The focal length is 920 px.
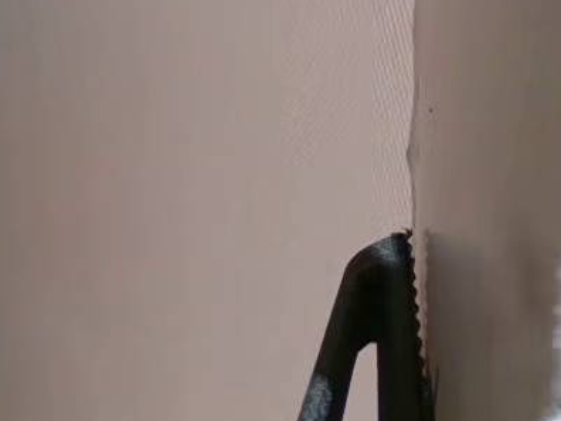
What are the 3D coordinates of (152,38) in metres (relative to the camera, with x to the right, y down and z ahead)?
(-0.034, -0.046, 0.257)

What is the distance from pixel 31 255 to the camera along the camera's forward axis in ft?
1.399

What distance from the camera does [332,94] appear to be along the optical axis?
0.195 m

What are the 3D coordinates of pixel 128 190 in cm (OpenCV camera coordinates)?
(-5.0, -0.6, 30.6)

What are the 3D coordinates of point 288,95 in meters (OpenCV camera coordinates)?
(0.002, -0.025, 0.208)

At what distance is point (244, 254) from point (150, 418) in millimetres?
139

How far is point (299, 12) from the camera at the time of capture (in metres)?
0.196

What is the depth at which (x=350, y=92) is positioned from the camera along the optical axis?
7.43 inches

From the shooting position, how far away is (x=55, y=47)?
0.318 meters

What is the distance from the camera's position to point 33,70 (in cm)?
34.4

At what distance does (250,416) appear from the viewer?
28.3 centimetres

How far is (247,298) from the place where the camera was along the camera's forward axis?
25.9 centimetres

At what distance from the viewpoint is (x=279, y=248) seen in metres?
0.234
